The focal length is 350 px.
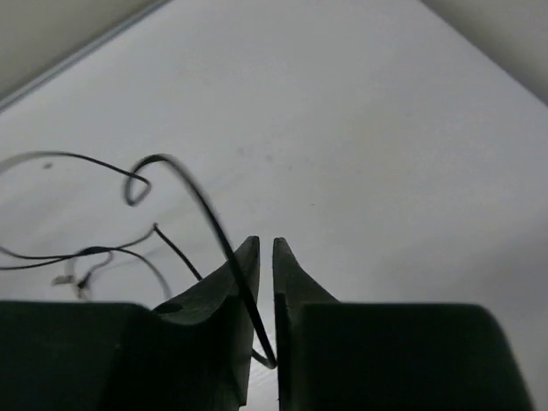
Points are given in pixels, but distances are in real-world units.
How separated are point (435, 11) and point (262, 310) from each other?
1.343 feet

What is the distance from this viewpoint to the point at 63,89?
519mm

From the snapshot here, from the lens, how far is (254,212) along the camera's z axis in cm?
38.4

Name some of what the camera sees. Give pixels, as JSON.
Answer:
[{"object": "cable", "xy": [203, 203]}]

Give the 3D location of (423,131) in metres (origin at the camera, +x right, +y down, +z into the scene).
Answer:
(0.161, -0.080, 0.369)

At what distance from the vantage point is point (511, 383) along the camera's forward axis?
0.095ft

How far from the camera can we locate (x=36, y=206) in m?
0.458

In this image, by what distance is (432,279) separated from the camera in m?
0.321

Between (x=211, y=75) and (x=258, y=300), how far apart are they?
0.298m

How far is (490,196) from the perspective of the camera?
0.332 meters

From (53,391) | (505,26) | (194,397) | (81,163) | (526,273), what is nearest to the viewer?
(53,391)

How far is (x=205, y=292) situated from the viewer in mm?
87

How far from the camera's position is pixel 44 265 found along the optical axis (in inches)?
16.75

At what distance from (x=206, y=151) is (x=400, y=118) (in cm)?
22.9

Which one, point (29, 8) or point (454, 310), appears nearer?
point (454, 310)

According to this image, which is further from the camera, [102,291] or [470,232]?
[102,291]

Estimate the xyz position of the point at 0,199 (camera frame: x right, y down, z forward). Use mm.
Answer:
(-376, -9, 477)

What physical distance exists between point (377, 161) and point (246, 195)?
0.149 metres
